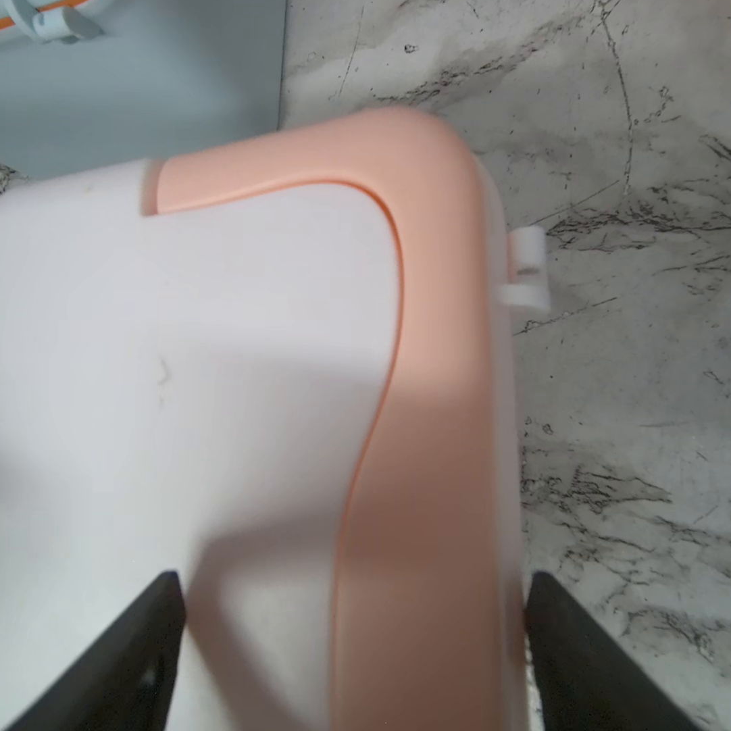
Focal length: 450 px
The peach handle at (427, 374) lies ahead of the gripper tips, along the gripper axis, by 1.2 cm.
In the gripper's camera frame, the direction toward the peach handle at (427, 374) is up.
The lateral move that lines the hand up with the peach handle at (427, 374) is 1.3 cm right.
